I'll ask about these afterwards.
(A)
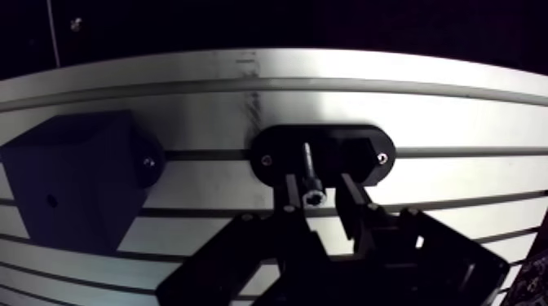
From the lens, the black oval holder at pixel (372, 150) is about 20.0 centimetres away.
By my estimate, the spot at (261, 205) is 23.8 centimetres from the camera.
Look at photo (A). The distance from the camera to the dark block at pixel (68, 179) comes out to 15.4 centimetres.
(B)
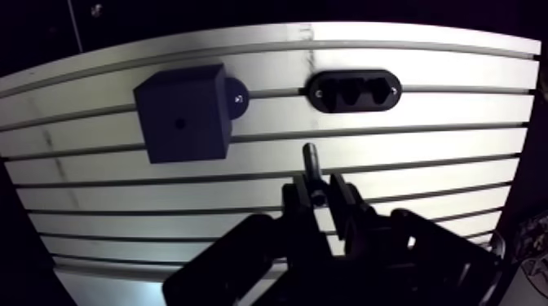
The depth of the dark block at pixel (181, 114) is 26.3 centimetres.
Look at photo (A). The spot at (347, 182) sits 16.2 centimetres from the camera.
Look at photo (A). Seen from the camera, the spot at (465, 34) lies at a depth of 18.9 centimetres.
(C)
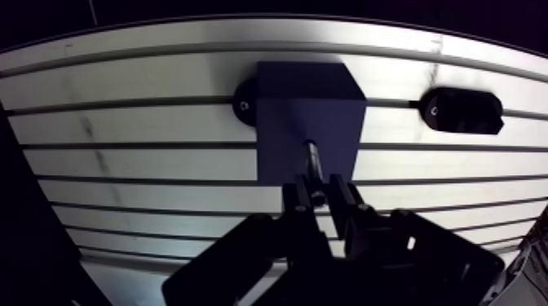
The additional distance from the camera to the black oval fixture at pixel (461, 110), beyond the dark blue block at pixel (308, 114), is 4.2 centimetres.
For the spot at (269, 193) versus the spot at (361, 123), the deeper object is the spot at (269, 193).
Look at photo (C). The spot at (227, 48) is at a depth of 25.3 centimetres.
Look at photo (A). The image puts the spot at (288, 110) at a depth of 21.0 centimetres.
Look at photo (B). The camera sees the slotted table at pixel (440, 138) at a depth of 34.6 centimetres.
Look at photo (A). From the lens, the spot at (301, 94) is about 20.5 centimetres away.
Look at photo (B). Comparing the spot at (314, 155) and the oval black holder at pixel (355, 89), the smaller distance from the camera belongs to the spot at (314, 155).
